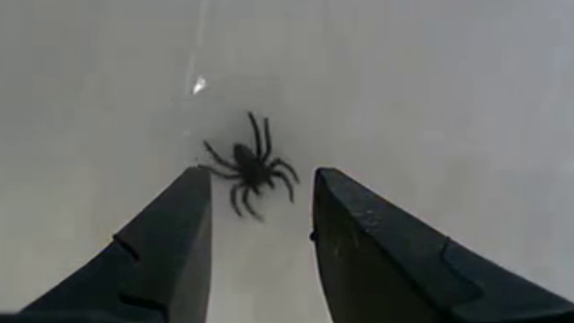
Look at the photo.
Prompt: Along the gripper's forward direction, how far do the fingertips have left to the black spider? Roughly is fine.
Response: Around 7cm forward.

